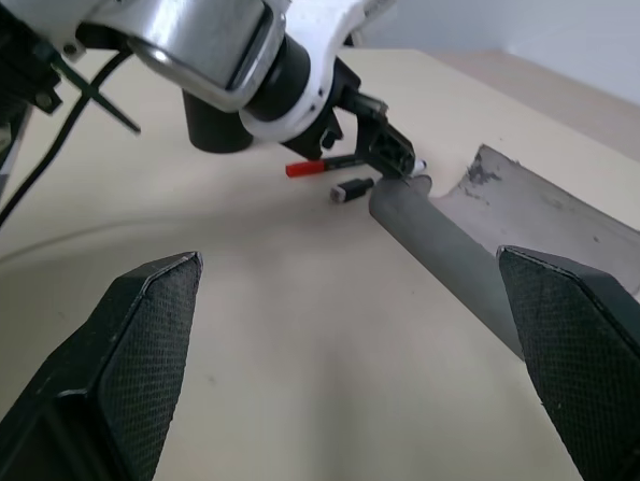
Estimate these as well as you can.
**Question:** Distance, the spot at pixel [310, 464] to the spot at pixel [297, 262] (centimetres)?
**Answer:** 12.4 centimetres.

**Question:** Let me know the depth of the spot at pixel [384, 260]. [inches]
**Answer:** 10.8 inches.

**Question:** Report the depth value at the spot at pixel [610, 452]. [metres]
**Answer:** 0.065 metres.

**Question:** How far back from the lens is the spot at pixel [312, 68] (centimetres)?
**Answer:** 21.5 centimetres.

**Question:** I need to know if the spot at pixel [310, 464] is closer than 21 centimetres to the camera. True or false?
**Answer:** True.

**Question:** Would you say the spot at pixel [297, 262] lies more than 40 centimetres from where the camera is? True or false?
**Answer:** False.

